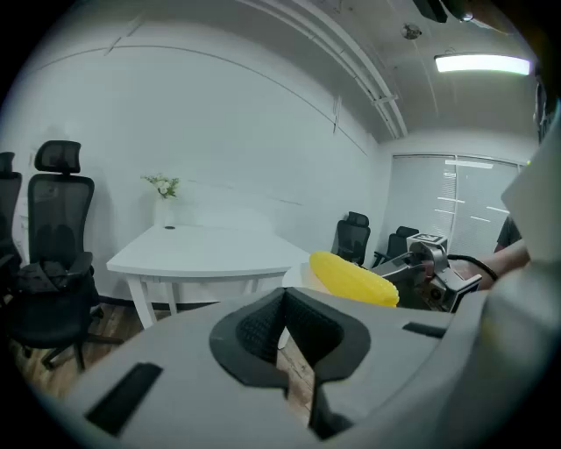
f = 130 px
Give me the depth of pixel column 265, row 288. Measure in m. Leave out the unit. 1.22
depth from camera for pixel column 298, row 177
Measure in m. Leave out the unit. 1.27
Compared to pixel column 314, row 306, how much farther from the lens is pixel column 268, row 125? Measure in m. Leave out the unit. 0.94
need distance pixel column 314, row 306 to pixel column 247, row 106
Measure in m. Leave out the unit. 1.35
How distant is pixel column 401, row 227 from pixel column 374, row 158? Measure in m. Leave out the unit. 1.32
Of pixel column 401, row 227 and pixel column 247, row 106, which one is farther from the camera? pixel column 401, row 227
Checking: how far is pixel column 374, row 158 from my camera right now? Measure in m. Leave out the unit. 1.99
